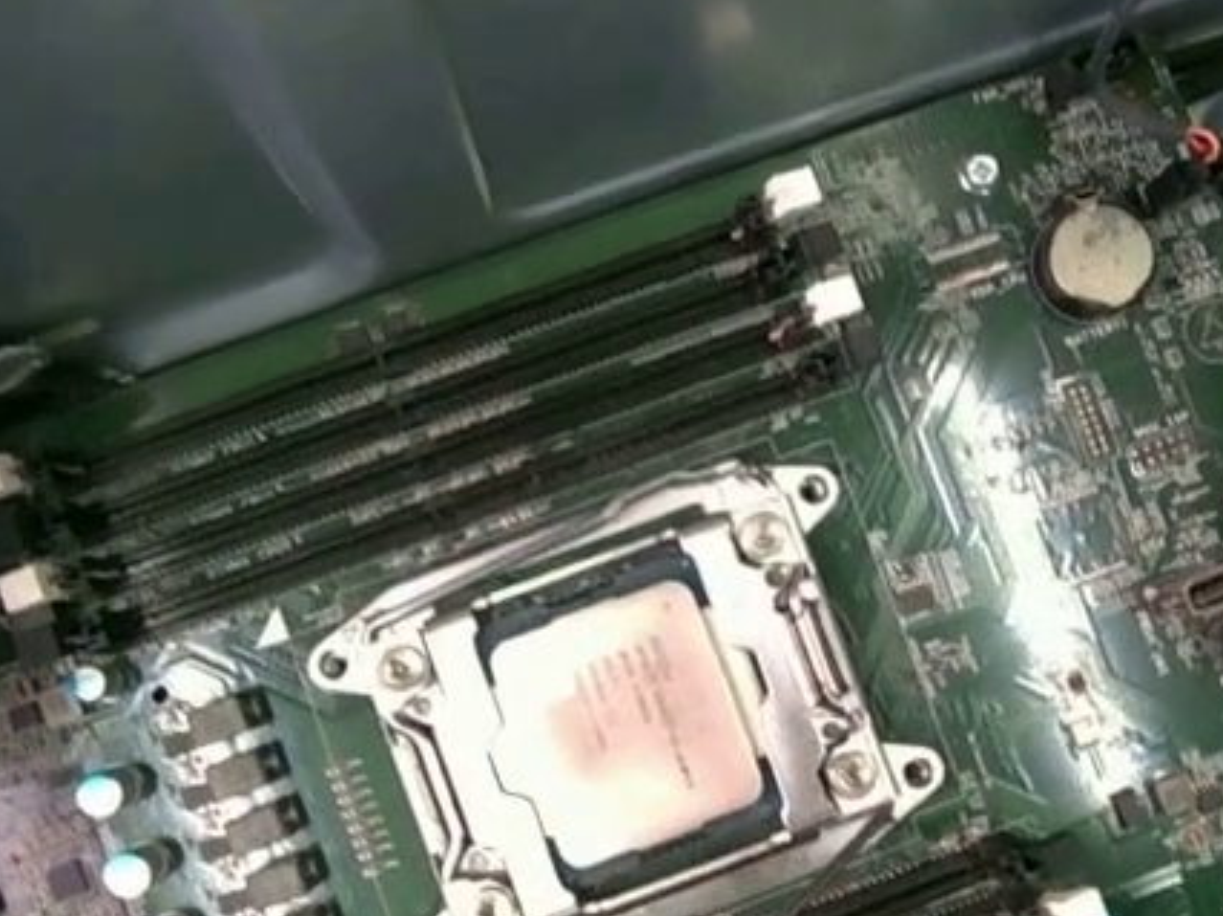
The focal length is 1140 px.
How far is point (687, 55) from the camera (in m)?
0.17
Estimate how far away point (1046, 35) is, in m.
0.21
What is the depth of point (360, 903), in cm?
20.7
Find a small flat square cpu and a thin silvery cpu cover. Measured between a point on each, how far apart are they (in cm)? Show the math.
Small flat square cpu: pixel (615, 725), depth ~ 20.2 cm
Thin silvery cpu cover: pixel (624, 521), depth ~ 20.9 cm
Difference across the image ~ 3.6 cm
Depth difference = 20.9 - 20.2 = 0.7 cm
Total distance = sqrt(difference across the image**2 + depth difference**2) = sqrt(3.6**2 + 0.7**2) = 3.7 cm
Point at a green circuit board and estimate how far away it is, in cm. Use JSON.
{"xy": [1126, 621], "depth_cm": 21.5}
